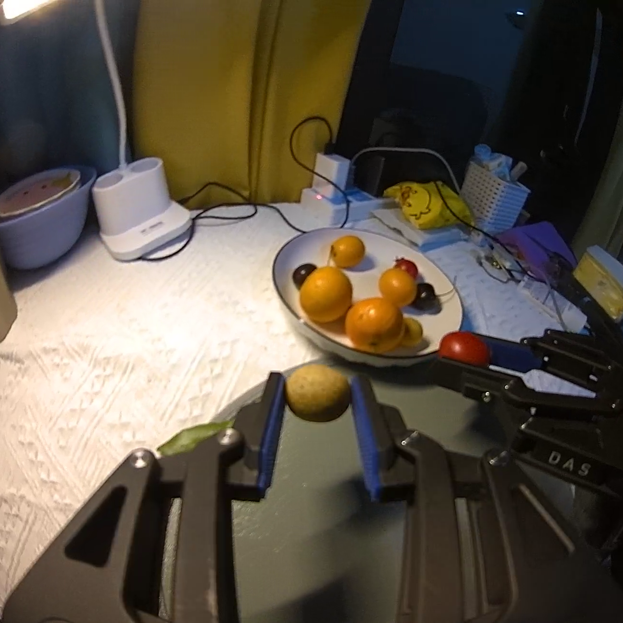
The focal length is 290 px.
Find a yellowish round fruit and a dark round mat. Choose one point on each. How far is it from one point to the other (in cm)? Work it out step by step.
Yellowish round fruit: pixel (317, 392), depth ≈ 10.8 cm
Dark round mat: pixel (318, 551), depth ≈ 11.7 cm
Difference in the image plane ≈ 9.9 cm
Depth difference = 11.7 - 10.8 = 0.9 cm
Distance = sqrt(difference in the image plane^2 + depth difference^2) = sqrt(9.9^2 + 0.9^2) = 9.9 cm
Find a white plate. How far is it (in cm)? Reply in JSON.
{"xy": [435, 326], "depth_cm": 25.2}
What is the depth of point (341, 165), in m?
0.35
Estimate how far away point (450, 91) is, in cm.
44.6
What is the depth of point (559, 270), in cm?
34.3
